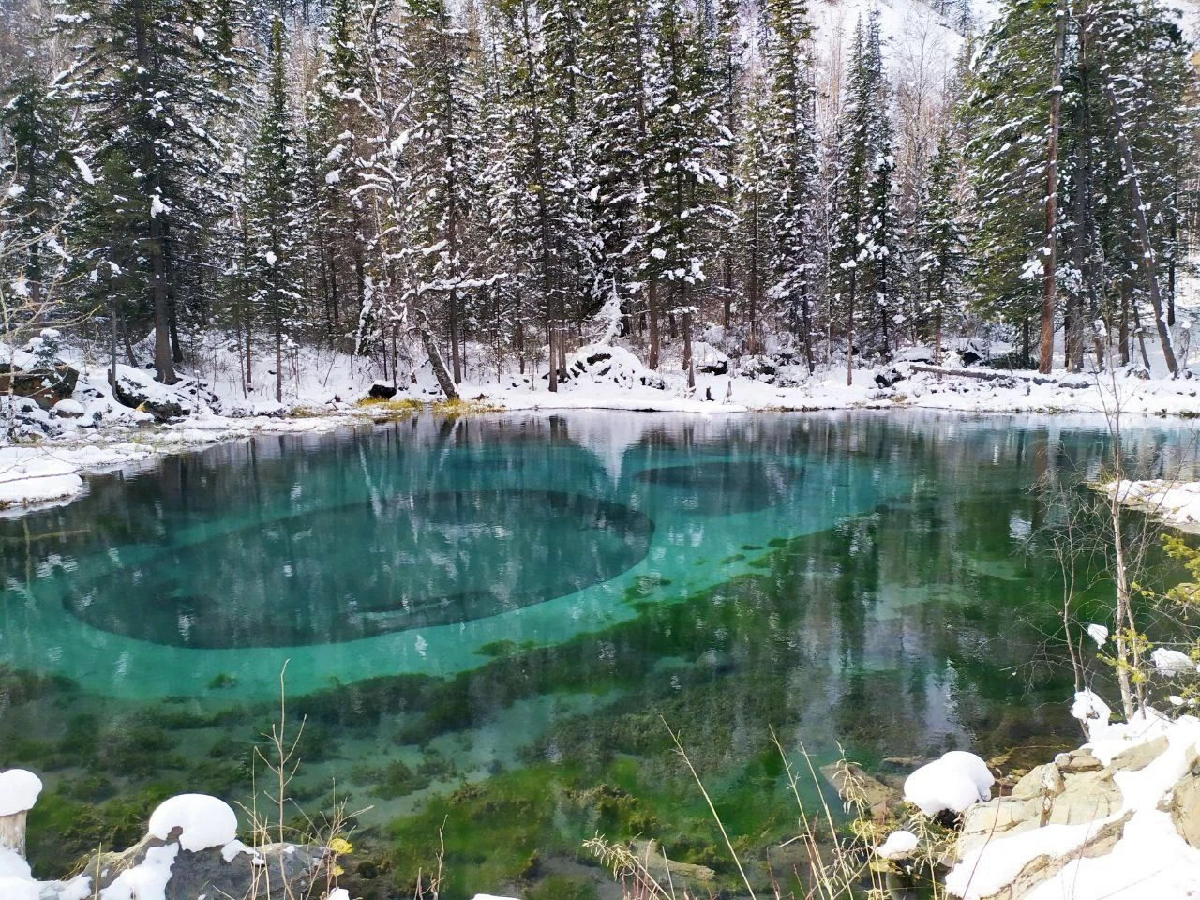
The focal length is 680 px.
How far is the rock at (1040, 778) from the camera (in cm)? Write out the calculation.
Endpoints: (1012, 788), (1064, 780)
Physical size ≈ 32.0 cm
Size in the image = √((1064 − 1012)² + (788 − 780)²) = 53 px
Distance = focal length × physical size / size in the image = 680 × 32.0 / 53 = 410.6 cm
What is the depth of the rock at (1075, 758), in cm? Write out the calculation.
Endpoints: (1054, 764), (1099, 759)
Physical size ≈ 28.2 cm
Size in the image = √((1099 − 1054)² + (764 − 759)²) = 45 px
Distance = focal length × physical size / size in the image = 680 × 28.2 / 45 = 426.1 cm
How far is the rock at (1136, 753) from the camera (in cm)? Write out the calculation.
Endpoints: (1111, 767), (1168, 742)
Physical size ≈ 34.5 cm
Size in the image = √((1168 − 1111)² + (767 − 742)²) = 62 px
Distance = focal length × physical size / size in the image = 680 × 34.5 / 62 = 378.4 cm
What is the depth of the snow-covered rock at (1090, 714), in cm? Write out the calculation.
Endpoints: (1076, 691), (1104, 733)
Physical size ≈ 35.9 cm
Size in the image = √((1104 − 1076)² + (733 − 691)²) = 50 px
Distance = focal length × physical size / size in the image = 680 × 35.9 / 50 = 488.2 cm
